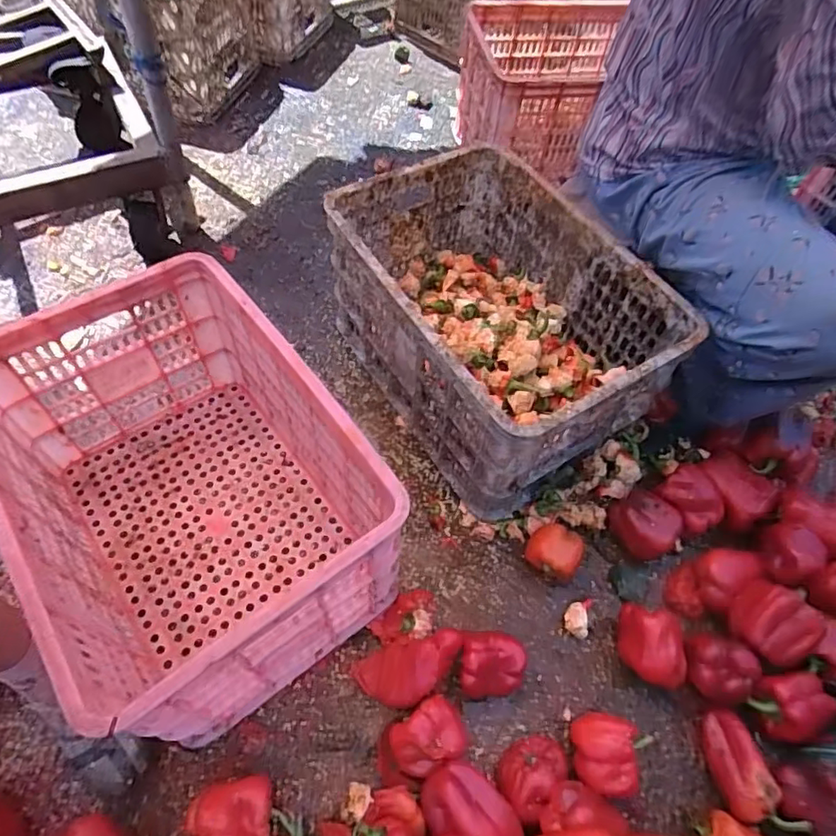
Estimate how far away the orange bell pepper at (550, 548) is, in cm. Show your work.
Endpoints: (529, 535), (580, 563)
Actual span ≈ 8.6 cm
Apparent span = sqrt((580 - 529)^2 + (563 - 535)^2) = 58 px
Focal length ≈ 560 px
Distance = focal length * actual span / apparent span = 560 * 8.6 / 58 = 83.0 cm
